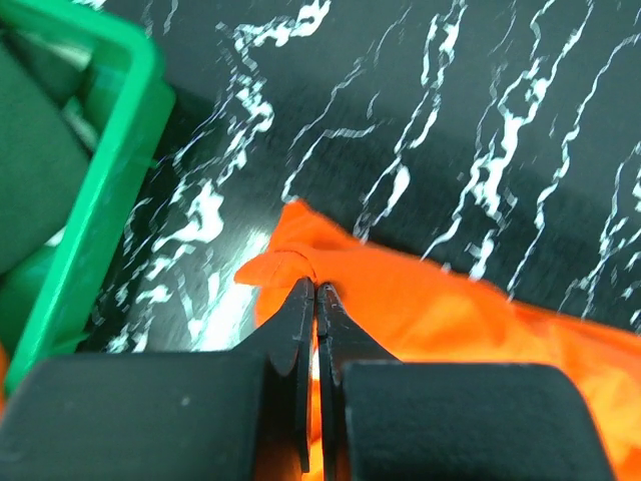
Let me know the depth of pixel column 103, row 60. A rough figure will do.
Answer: 10 inches
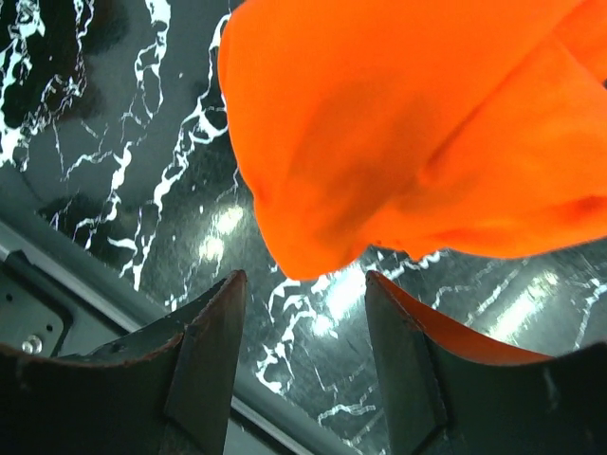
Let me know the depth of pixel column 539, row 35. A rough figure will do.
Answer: 4 inches
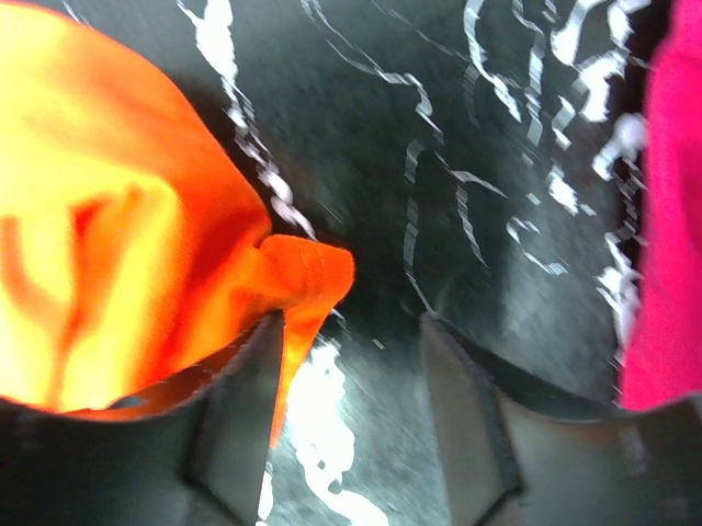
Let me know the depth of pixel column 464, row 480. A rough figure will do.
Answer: 4 inches
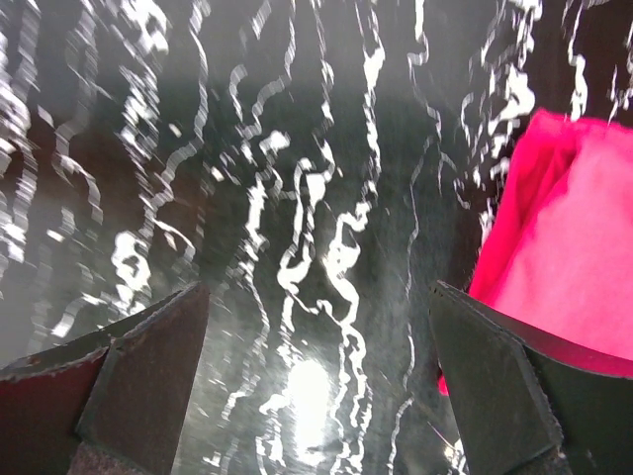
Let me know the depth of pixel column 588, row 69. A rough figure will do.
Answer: 13 inches
